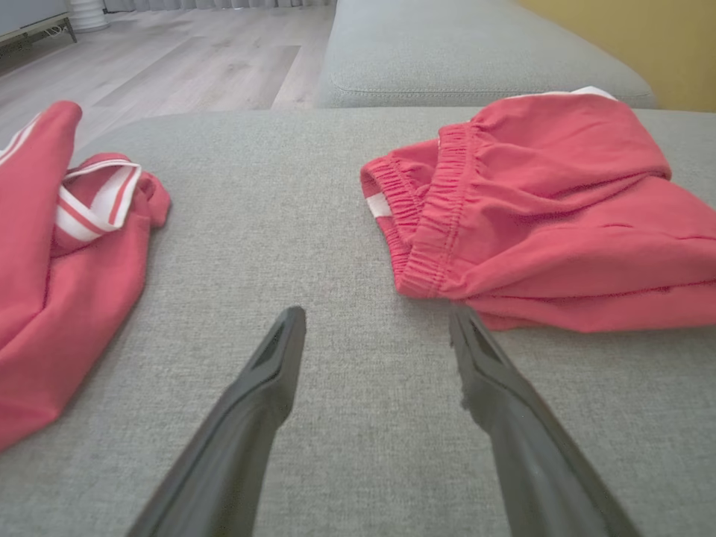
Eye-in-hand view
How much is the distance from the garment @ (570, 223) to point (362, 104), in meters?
About 0.466 meters apart.

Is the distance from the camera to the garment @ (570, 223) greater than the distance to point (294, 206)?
nope

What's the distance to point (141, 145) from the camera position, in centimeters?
Around 33.8 centimeters.

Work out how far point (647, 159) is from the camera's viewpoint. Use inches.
It's about 7.1 inches away.

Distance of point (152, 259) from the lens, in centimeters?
Roughly 21.0 centimeters from the viewpoint.

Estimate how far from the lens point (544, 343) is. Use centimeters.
I'd estimate 15.8 centimeters.

